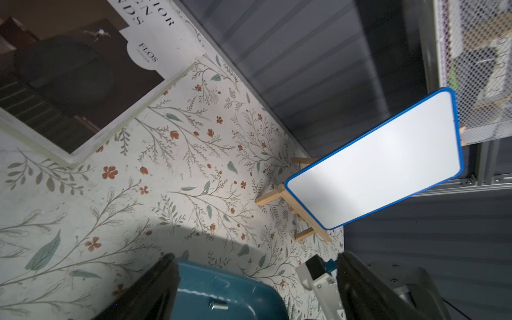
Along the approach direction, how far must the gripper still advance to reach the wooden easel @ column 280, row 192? Around 22.8 cm.
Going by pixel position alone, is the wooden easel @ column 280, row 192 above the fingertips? Yes.
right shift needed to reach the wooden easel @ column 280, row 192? Yes.
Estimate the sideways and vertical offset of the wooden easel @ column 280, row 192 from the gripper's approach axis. 4.9 cm right, 12.8 cm down.
